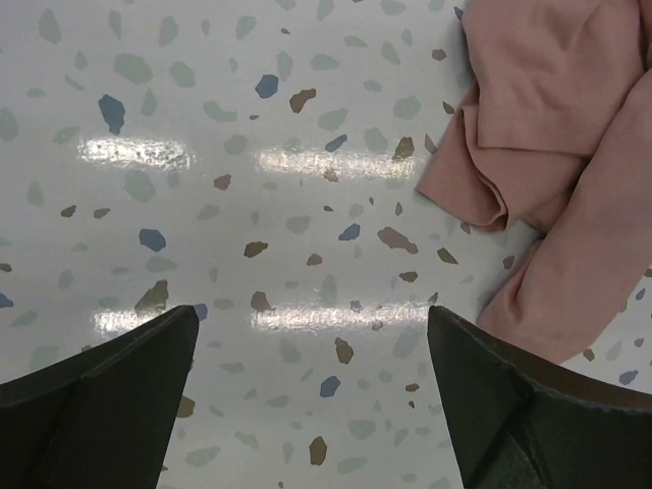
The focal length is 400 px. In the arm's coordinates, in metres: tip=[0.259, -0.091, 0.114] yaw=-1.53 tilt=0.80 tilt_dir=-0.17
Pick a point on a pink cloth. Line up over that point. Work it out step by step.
Pink cloth: at (546, 145)
Where the gripper would land: (282, 275)
Error right in the image ≈ 0.175 m
Error up in the image ≈ 0.085 m
Image right, in the arm's axes = (cos(yaw), sin(yaw)) = (cos(-1.53), sin(-1.53)) = (0.041, -0.999)
Image up, in the arm's axes = (-sin(yaw), cos(yaw)) = (0.999, 0.041)
Move = error right × image right + error up × image up = 0.175 × (0.041, -0.999) + 0.085 × (0.999, 0.041) = (0.092, -0.171) m
Target = tip + move = (0.259, -0.091) + (0.092, -0.171) = (0.351, -0.262) m
Length of the move = √(0.092² + (-0.171)²) = 0.194 m
Lined up before moving (within 0.02 m)? 0.194 ≥ 0.02, so no
